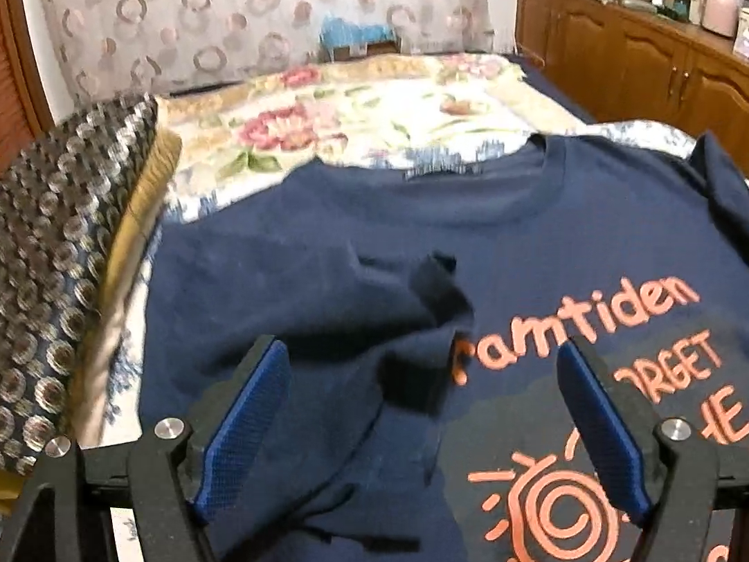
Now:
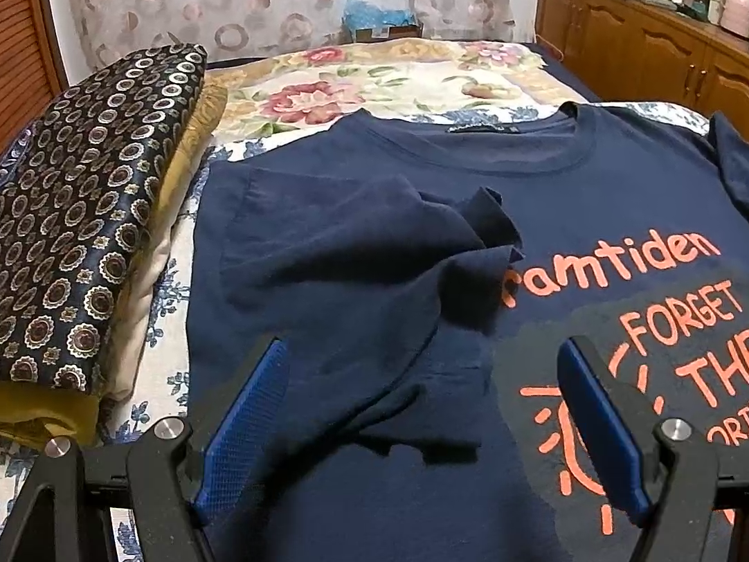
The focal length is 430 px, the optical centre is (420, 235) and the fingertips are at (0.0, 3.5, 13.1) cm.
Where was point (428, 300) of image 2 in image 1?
[368, 388]
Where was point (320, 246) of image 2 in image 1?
[259, 328]
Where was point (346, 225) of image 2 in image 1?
[286, 304]
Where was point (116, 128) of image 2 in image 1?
[65, 196]
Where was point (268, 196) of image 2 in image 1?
[218, 262]
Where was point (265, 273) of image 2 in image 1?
[207, 356]
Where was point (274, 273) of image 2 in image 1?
[215, 357]
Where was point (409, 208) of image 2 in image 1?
[348, 285]
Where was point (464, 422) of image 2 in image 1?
[405, 517]
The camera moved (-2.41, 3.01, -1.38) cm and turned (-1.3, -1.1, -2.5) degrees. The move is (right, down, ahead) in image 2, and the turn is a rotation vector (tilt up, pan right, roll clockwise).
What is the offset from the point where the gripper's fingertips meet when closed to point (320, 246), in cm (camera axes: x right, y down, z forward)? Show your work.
Match in image 1: (259, 328)
Lens distortion: too large to triangulate
Estimated depth ~ 19.8 cm
Right of the camera = (x - centre x) * depth / focal length = (320 - 420) * 19.8 / 430 = -4.6 cm
Down from the camera = (y - centre y) * depth / focal length = (246 - 235) * 19.8 / 430 = 0.5 cm
Offset = (right, down, depth) - fingertips = (-4.6, 0.5, 19.8) - (0.0, 3.5, 13.1) = (-4.6, -3.0, 6.7) cm
Is that point where the fingertips would close? no
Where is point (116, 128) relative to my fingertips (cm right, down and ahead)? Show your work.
Match in image 1: (65, 196)
Lens distortion: too large to triangulate
Estimated depth ~ 21.9 cm
Right of the camera ~ -19.6 cm
Down from the camera ~ -6.9 cm
Offset = (right, down, depth) - fingertips = (-19.6, -6.9, 21.9) - (0.0, 3.5, 13.1) = (-19.6, -10.4, 8.8) cm
Is that point where the fingertips would close? no
